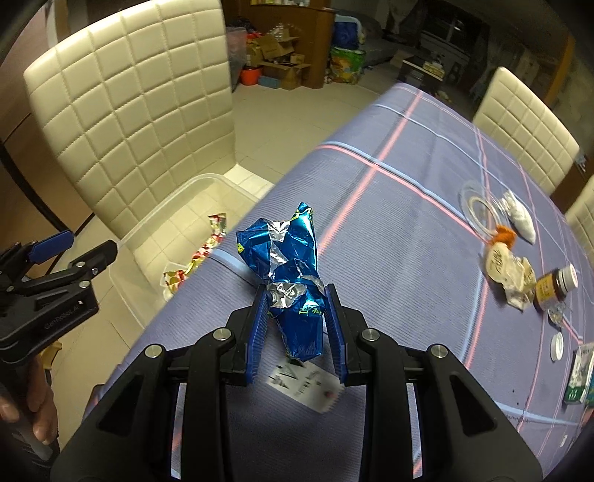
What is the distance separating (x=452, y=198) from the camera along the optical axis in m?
0.216

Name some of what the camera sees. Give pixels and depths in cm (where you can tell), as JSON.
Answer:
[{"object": "cream wrapper", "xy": [508, 268]}, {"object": "orange scrap", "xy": [503, 234]}, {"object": "clear round lid", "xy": [479, 211]}, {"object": "small brown jar", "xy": [555, 287]}, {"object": "table", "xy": [408, 155], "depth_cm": 24.3}, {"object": "white cap", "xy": [557, 345]}]

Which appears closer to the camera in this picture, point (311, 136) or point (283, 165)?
point (283, 165)

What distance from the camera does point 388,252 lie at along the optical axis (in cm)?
17.3

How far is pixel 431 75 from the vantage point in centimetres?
202.0

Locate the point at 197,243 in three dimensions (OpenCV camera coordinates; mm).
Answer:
(-228, 13, 495)

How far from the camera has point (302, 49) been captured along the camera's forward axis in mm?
1592

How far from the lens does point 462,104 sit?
265.7 cm

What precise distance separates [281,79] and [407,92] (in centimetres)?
187.0

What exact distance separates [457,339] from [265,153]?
1.387 meters

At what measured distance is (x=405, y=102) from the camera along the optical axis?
335mm

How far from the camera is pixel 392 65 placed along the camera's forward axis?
303.1 cm

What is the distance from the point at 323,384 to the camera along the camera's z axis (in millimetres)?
120

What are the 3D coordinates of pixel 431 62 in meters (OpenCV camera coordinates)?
(1.911, -2.482, 2.083)

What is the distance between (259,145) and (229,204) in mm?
1102

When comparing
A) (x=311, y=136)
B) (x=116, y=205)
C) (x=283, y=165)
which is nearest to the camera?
(x=116, y=205)

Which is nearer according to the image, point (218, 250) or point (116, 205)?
point (218, 250)

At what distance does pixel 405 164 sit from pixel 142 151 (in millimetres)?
449
